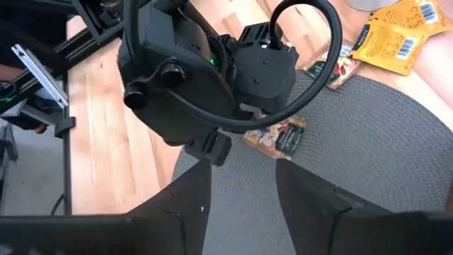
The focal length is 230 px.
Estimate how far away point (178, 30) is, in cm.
14.0
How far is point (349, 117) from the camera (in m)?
0.297
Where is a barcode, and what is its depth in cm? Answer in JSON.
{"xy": [408, 45], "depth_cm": 28.9}
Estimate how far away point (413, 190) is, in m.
0.249
